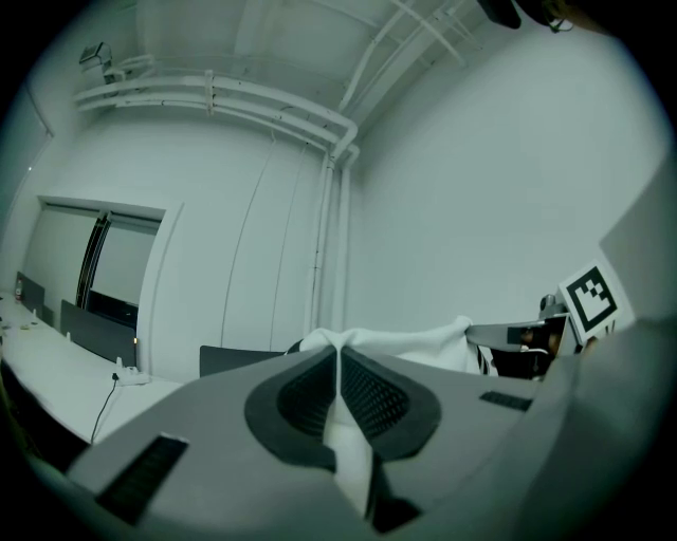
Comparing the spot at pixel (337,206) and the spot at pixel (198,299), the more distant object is the spot at pixel (337,206).
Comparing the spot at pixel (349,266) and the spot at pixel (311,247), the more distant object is the spot at pixel (349,266).
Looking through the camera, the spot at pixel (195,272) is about 0.772 m away.
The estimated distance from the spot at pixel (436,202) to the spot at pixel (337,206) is 0.837 m.
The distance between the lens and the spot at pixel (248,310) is 0.890 m.
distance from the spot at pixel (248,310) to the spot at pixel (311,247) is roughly 0.588 m
